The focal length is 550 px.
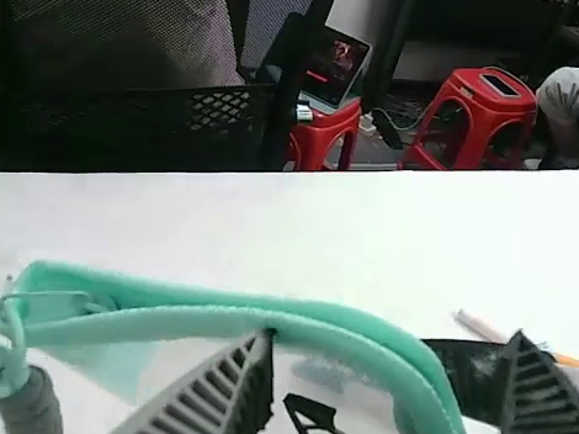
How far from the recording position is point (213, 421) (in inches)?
3.81

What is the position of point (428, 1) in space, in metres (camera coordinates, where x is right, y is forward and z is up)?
(0.572, 2.307, 0.885)

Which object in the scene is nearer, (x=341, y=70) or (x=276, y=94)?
(x=276, y=94)

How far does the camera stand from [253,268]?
1.631 ft

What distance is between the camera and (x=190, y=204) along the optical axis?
1.795ft

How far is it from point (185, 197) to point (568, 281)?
409 millimetres

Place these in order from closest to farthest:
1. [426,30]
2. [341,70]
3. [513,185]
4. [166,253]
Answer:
[166,253]
[513,185]
[341,70]
[426,30]

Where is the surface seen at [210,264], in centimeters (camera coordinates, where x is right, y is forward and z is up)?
(-7.0, 48.8, -4.2)

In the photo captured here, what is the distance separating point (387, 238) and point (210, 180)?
19.5 cm

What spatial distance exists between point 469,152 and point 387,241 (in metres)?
1.49

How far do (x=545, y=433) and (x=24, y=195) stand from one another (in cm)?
50.6

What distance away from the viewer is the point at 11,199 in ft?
1.64

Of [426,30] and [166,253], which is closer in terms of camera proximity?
[166,253]

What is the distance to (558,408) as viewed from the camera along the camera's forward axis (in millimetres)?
97

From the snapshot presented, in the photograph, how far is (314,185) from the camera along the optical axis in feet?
2.04

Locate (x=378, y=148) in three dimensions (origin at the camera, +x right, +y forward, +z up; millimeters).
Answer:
(356, 2209, 272)

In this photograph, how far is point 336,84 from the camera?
1499 mm

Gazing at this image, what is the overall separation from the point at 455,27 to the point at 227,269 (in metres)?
2.24

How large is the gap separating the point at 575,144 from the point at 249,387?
6.529 ft

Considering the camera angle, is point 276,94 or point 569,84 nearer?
point 276,94

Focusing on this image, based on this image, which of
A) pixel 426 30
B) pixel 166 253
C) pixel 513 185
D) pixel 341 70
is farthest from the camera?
pixel 426 30

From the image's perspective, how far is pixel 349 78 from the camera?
1.49 m

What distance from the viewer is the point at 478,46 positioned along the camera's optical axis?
2485 mm
